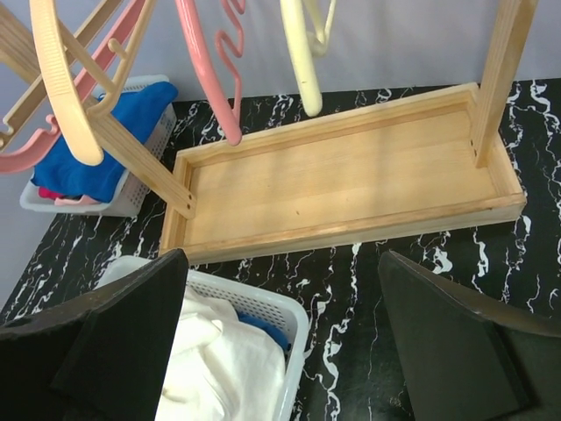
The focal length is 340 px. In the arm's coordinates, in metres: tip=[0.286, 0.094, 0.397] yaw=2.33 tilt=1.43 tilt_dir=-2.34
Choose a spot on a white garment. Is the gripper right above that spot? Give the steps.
White garment: pixel (224, 374)
Going straight down, the gripper lands at: (370, 371)
Error right in the image ≈ -0.140 m
Error up in the image ≈ -0.015 m
Image right, in the arm's axes = (cos(yaw), sin(yaw)) = (cos(2.33), sin(2.33)) = (-0.688, 0.725)
Image up, in the arm's axes = (-sin(yaw), cos(yaw)) = (-0.725, -0.688)
Move = error right × image right + error up × image up = -0.140 × (-0.688, 0.725) + (-0.015) × (-0.725, -0.688) = (0.107, -0.091) m
Target = tip + move = (0.286, 0.094) + (0.107, -0.091) = (0.393, 0.003) m
Length of the move = √(0.107² + (-0.091)²) = 0.140 m
Lined up (within 0.02 m)? 0.140 ≥ 0.02, so no
